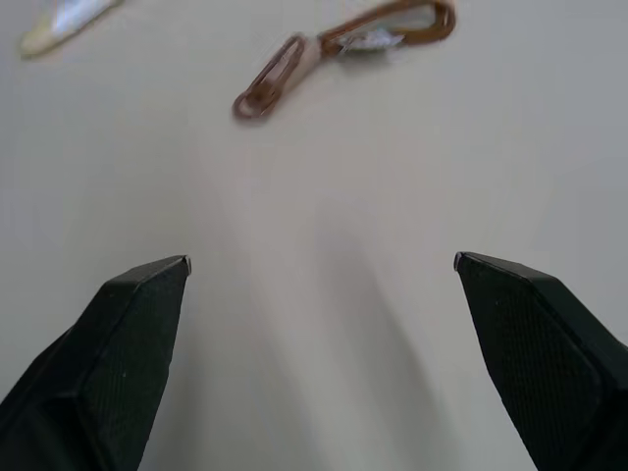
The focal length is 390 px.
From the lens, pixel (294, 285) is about 15.3 centimetres away.
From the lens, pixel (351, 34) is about 20.9 centimetres away.
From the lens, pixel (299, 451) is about 12.3 centimetres away.
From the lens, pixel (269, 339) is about 14.3 centimetres away.
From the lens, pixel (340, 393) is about 13.2 centimetres away.
